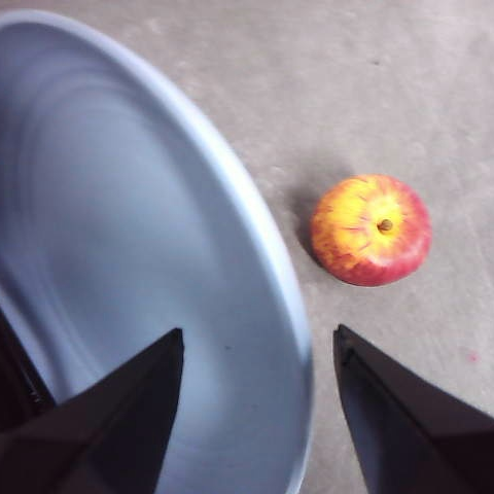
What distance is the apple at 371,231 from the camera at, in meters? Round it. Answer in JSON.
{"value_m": 0.29}

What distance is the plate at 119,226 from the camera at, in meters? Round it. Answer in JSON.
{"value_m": 0.18}

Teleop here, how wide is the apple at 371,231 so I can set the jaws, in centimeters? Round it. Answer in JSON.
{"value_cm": 8}

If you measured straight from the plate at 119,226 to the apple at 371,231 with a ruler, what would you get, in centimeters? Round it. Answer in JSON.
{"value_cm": 16}

